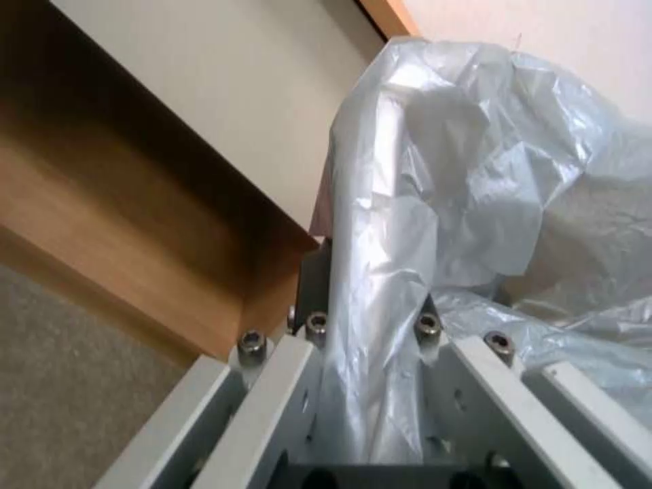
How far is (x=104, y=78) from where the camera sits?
518mm

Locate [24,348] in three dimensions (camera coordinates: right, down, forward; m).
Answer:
(-0.327, 0.085, 0.355)

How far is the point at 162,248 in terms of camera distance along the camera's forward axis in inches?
17.84

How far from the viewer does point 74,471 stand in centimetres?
33.6

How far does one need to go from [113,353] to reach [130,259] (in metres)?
0.09

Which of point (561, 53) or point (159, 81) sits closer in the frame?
point (159, 81)

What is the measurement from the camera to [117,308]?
40.3 centimetres

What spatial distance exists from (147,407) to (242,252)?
0.22 meters

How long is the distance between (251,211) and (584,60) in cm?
60.5

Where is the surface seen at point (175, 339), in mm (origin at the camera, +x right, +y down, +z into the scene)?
(-191, 91, 418)

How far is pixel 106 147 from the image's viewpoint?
0.46m

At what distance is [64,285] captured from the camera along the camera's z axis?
0.39 m

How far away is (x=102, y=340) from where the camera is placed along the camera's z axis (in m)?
0.41

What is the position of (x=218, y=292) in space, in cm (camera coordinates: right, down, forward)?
(-15.7, 5.3, 48.5)

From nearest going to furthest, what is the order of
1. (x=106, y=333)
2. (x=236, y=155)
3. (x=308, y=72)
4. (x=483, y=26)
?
1. (x=308, y=72)
2. (x=236, y=155)
3. (x=106, y=333)
4. (x=483, y=26)

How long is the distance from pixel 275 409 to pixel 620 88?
29.63 inches

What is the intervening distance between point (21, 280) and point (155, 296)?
0.14m

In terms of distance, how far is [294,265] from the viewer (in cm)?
39.8

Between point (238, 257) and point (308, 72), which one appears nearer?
point (308, 72)

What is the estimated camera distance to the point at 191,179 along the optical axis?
0.55 meters

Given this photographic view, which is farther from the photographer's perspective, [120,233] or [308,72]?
[120,233]

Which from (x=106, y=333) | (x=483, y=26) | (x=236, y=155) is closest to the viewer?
(x=236, y=155)

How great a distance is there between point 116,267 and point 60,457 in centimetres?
15.7
